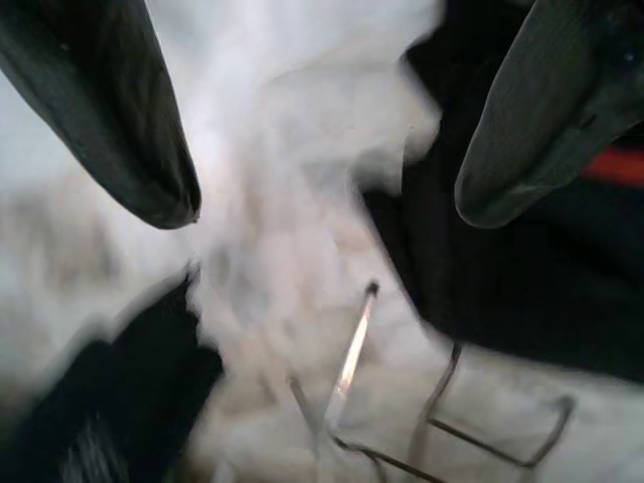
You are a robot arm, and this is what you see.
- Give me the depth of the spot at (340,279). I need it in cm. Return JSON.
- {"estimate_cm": 98.5}
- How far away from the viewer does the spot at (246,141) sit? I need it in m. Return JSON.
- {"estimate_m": 0.851}
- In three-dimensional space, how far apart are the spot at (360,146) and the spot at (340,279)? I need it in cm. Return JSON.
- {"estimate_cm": 32.4}
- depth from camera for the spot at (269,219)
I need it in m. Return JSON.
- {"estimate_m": 0.927}
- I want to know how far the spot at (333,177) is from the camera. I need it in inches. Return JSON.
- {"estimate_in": 34.2}
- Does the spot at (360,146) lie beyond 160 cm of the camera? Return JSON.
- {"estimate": false}
